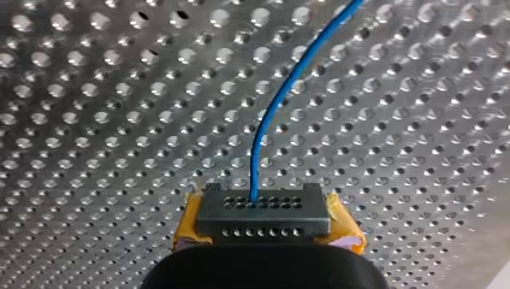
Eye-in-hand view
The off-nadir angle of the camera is 42 deg.
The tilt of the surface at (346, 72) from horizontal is 0 deg.
